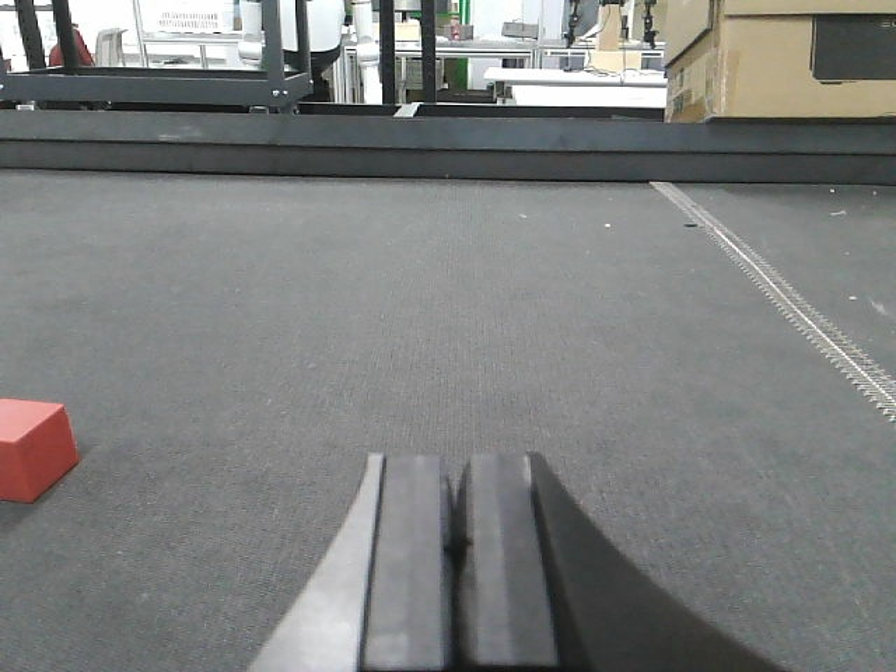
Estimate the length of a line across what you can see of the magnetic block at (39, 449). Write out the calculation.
Actual span: about 4.5 cm
Opposite edges: (39, 402), (39, 496)
Span in pixels = 496 - 402 = 94 px
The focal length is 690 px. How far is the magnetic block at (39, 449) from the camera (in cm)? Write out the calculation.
Distance = focal length * actual span / span in pixels = 690 * 4.5 / 94 = 33.0 cm
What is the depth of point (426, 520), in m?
0.095
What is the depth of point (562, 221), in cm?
76.4
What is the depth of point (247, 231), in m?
0.725
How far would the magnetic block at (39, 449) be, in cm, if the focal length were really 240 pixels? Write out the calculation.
Distance = focal length * actual span / span in pixels = 240 * 4.5 / 94 = 11.5 cm
